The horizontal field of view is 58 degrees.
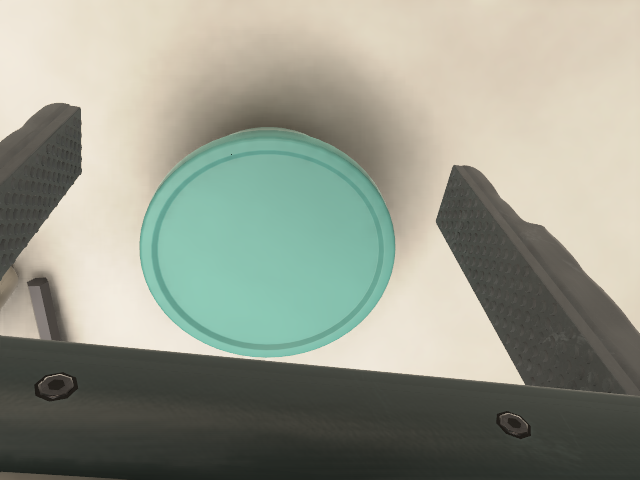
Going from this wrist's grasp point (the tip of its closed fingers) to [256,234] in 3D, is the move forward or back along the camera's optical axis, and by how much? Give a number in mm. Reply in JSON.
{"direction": "forward", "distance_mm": 27}

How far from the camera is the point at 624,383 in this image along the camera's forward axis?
110 mm

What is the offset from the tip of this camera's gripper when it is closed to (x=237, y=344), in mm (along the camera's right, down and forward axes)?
(-19, 72, 51)

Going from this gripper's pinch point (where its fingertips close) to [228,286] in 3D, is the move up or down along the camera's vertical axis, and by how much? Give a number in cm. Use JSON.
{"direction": "down", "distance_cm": 4.5}

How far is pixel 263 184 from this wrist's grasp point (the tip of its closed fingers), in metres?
0.018

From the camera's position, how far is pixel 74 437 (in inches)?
2.48

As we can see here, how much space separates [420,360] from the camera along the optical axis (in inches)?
12.94

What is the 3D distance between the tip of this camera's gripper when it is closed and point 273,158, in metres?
0.013

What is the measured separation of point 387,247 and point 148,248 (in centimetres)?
9.6

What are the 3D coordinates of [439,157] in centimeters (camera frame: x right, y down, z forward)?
(5.6, -3.8, 26.9)

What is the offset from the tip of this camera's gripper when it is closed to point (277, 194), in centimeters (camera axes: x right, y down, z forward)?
(0.1, 0.8, 1.9)

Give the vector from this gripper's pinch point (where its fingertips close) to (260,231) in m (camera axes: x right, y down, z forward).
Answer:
(-0.007, 0.022, 0.026)

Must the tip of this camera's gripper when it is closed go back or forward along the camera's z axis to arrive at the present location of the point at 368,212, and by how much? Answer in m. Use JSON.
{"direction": "forward", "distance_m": 0.026}

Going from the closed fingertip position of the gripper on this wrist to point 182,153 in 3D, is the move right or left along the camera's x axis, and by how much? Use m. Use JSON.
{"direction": "left", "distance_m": 0.044}

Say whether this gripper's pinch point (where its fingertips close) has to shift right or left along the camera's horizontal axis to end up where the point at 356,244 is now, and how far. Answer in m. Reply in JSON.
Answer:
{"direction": "right", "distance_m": 0.032}

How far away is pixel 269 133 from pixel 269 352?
10.1 cm

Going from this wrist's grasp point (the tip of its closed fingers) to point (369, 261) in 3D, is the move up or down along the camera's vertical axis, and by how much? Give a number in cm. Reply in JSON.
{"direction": "down", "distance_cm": 3.5}

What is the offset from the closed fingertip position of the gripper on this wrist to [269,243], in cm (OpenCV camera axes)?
(-0.3, 2.7, 2.9)

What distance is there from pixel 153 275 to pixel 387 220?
3.85 inches

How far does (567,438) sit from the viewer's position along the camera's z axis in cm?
7.7
